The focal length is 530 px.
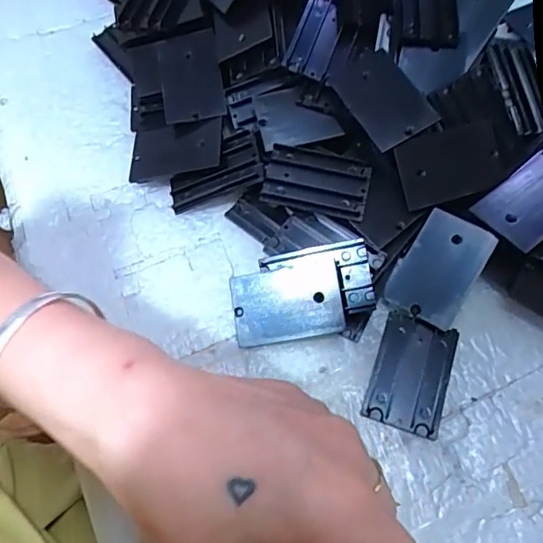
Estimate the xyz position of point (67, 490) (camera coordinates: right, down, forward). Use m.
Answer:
(-0.122, 0.131, 0.315)

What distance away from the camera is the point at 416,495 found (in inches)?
9.26

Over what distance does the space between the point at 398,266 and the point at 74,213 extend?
18.2cm

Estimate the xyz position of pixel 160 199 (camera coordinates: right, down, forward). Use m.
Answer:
(-0.064, -0.042, 0.305)

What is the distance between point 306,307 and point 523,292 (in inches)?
4.38

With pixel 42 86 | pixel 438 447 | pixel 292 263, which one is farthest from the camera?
pixel 42 86

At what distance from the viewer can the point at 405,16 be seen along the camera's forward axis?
0.940 feet

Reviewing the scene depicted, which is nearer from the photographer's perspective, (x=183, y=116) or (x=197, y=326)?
(x=197, y=326)

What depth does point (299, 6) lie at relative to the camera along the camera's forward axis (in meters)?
0.310

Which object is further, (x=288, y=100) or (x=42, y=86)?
(x=42, y=86)

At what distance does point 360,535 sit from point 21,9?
397 mm

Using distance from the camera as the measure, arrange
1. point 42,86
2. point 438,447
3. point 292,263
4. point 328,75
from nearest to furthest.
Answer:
point 438,447 < point 292,263 < point 328,75 < point 42,86

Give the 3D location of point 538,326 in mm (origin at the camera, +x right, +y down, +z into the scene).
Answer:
(135, 28, 267)

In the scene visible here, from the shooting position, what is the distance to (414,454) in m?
0.242

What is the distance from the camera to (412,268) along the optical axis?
272mm

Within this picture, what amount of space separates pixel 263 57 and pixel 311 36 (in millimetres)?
30

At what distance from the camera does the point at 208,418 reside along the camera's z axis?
0.170 metres

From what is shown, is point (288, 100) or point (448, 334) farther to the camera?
point (288, 100)

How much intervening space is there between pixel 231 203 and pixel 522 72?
0.183 meters

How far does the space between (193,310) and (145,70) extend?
0.155m

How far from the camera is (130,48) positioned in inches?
12.95

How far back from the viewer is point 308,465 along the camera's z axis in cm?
16.9

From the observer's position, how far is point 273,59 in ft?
0.984
